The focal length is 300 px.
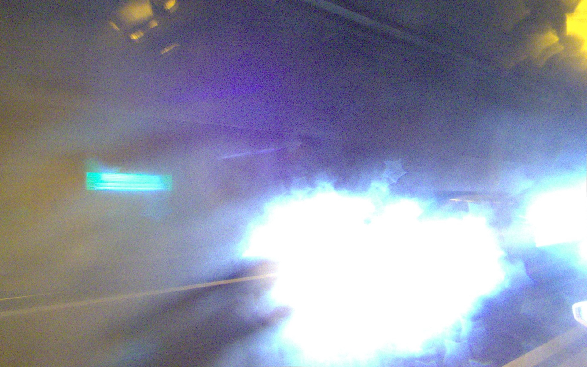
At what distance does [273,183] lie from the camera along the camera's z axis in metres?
6.98

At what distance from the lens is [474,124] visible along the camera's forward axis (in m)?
10.8

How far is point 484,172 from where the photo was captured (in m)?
11.7

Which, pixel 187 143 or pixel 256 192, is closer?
pixel 187 143

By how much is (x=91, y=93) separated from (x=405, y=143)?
803cm

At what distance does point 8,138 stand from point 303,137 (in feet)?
17.6

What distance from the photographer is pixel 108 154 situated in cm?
537

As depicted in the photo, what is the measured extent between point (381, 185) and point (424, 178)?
1963 mm

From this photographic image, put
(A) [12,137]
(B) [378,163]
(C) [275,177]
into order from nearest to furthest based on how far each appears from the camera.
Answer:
(A) [12,137] → (C) [275,177] → (B) [378,163]

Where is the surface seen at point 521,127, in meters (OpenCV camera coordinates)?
(9.38, -2.33, 12.50)

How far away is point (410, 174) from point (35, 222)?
29.8ft

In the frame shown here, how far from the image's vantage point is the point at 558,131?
14.4 meters

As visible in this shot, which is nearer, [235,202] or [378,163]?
[235,202]

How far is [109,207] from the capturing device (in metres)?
5.35

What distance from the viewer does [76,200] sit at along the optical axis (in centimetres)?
511

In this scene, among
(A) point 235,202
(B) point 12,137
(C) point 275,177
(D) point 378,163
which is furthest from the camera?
(D) point 378,163

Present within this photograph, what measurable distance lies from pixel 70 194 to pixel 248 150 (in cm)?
330

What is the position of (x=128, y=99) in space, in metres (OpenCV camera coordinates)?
(-3.00, -1.48, 5.41)

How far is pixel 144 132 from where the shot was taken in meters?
5.64

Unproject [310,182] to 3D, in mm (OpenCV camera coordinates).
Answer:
(373, -82, 7548)

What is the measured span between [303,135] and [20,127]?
5216 mm

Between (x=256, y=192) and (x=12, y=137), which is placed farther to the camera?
(x=256, y=192)

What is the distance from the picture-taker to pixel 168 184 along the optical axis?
5.86m
